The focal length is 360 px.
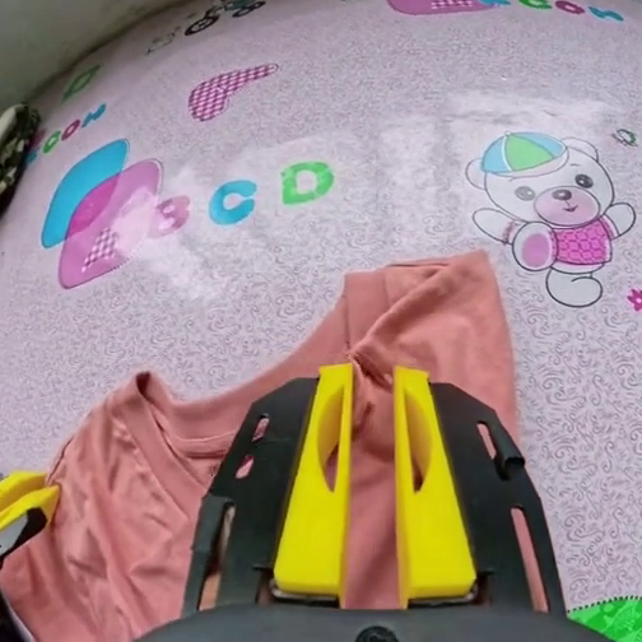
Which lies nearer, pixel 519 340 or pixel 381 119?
pixel 519 340

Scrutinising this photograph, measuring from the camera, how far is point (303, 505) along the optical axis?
68mm

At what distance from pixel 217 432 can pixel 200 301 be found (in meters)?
0.098

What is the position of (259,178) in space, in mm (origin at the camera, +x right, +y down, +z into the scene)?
(-53, -118, 287)

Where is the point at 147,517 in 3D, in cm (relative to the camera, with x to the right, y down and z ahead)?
(-12.8, 13.3, 21.4)

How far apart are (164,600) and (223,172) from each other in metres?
0.339

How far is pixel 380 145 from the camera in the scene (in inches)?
10.50

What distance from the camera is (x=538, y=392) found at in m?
0.176

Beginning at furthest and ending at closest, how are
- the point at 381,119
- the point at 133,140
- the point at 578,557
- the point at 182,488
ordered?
the point at 133,140, the point at 381,119, the point at 182,488, the point at 578,557

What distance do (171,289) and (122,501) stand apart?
164 mm

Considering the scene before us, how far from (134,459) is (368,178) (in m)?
0.266

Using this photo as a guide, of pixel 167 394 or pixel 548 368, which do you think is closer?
pixel 548 368

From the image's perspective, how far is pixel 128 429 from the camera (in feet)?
0.766

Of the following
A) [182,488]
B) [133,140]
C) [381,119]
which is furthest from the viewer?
[133,140]

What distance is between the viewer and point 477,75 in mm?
273

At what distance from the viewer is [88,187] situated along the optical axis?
37.1 cm

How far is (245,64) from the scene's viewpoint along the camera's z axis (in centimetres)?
36.9

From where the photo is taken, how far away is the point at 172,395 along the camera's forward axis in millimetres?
236

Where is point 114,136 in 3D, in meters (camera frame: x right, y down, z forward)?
(-0.273, -0.241, 0.398)

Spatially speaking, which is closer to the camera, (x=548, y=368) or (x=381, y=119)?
(x=548, y=368)

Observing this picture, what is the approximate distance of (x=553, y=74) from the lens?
0.835 ft

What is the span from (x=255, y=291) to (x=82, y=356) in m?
0.178

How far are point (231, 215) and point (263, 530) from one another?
25.9cm
